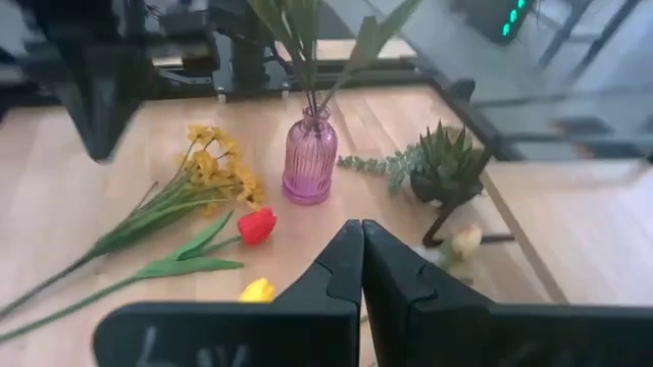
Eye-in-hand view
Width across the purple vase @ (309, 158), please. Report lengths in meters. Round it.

around 0.06 meters

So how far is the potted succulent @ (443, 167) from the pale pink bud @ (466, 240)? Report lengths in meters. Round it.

around 0.09 meters

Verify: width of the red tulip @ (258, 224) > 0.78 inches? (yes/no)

yes

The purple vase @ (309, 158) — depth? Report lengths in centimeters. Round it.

around 37 centimeters

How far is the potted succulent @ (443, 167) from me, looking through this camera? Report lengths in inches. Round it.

around 15 inches

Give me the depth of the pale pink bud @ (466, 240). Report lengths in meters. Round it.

around 0.40 meters

